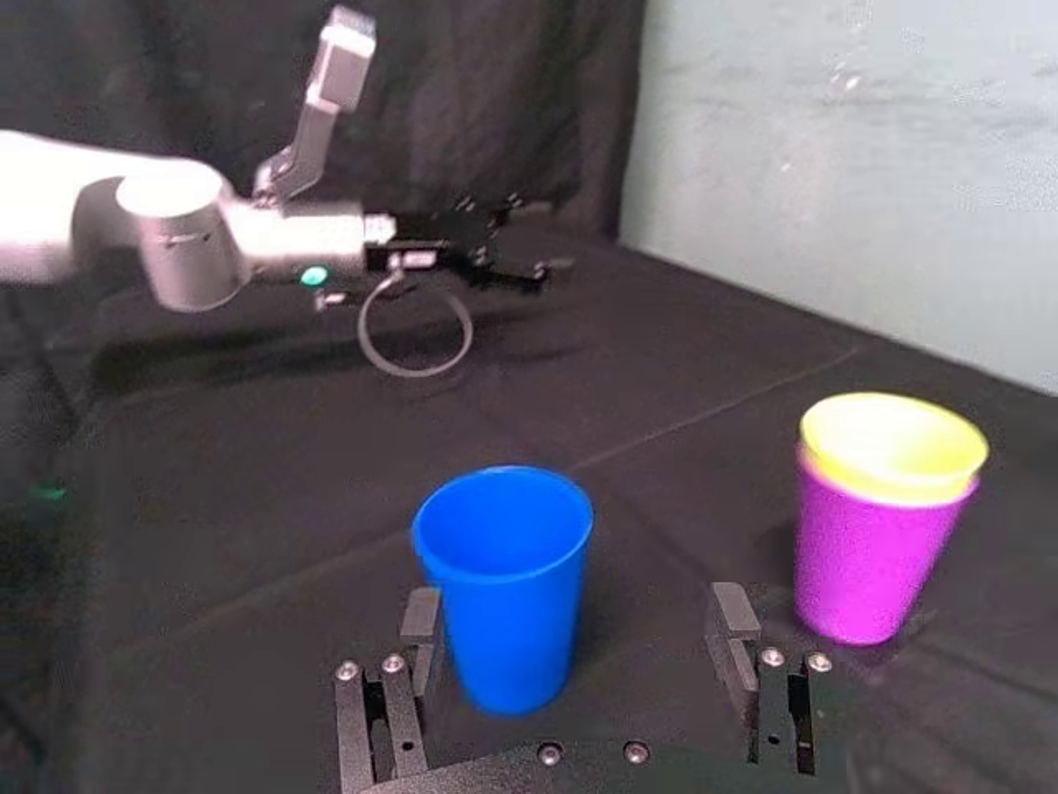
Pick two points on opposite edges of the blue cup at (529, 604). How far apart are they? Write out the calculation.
Physical size ≈ 9.3 cm
Edge pixels: (483, 470), (559, 690)
Size in pixels = √((559 - 483)² + (690 - 470)²) = 233 px
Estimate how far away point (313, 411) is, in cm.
47.8
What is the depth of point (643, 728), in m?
0.25
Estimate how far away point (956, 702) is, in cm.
25.3
